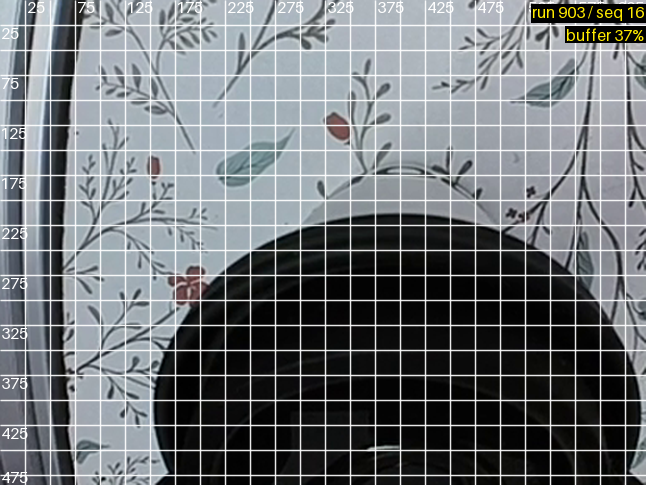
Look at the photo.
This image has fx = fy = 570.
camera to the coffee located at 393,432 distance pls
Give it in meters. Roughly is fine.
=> 0.09
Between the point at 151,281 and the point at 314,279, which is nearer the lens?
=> point at 314,279
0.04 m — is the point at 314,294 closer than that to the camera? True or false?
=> false
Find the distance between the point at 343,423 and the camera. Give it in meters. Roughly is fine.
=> 0.09
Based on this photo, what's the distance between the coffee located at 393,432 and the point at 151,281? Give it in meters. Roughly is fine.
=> 0.16
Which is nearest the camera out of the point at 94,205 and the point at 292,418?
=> point at 292,418
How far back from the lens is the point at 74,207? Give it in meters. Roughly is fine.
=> 0.21
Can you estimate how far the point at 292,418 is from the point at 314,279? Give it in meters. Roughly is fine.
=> 0.02
